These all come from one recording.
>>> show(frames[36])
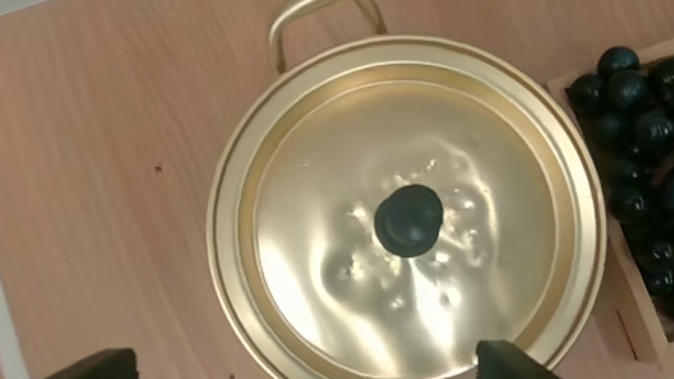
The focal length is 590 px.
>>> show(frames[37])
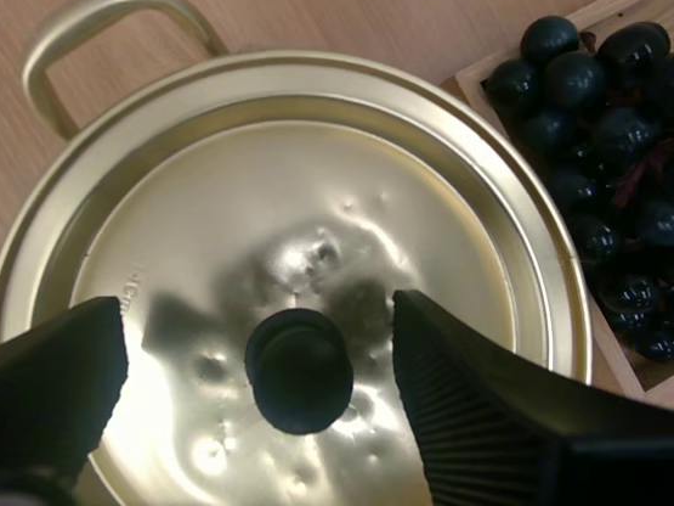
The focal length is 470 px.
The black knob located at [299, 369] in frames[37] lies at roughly 4.2 inches from the camera.
